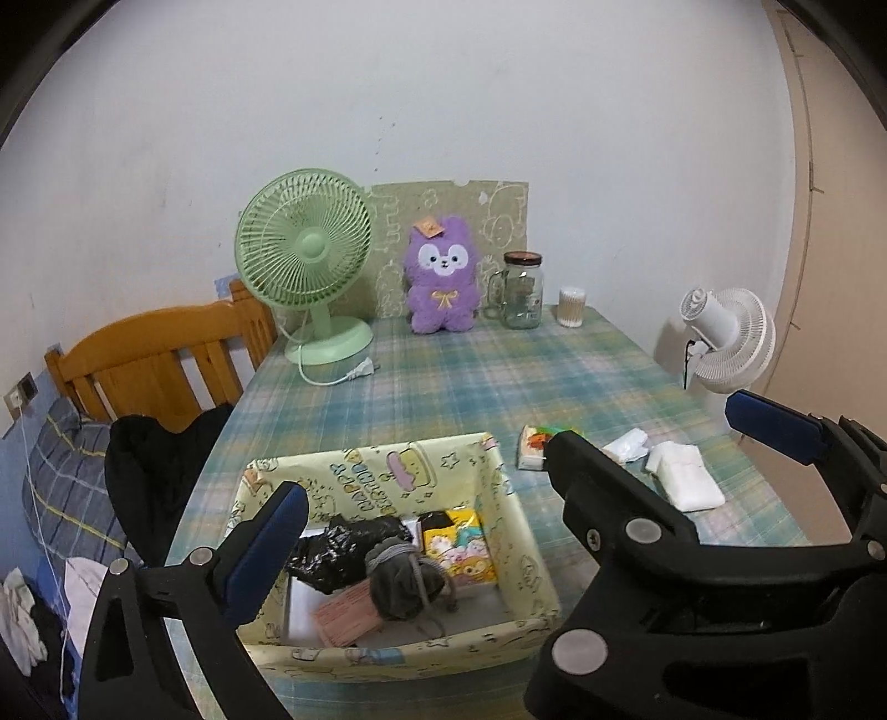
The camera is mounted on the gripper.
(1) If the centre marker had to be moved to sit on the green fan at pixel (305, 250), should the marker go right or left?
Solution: left
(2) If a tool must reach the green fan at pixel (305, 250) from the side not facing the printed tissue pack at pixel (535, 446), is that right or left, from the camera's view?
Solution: left
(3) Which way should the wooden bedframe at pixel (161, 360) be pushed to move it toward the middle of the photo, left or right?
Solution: right
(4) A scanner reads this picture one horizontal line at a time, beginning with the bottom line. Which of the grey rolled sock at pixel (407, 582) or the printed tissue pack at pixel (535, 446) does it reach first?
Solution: the grey rolled sock
